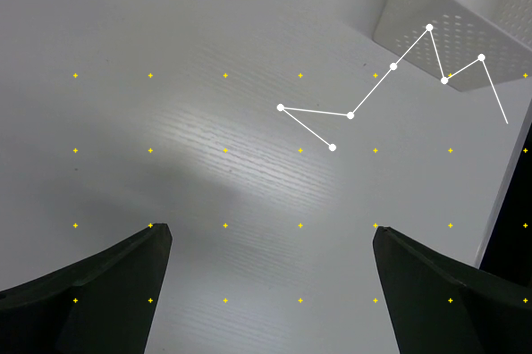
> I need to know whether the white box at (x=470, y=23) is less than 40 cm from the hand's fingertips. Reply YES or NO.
YES
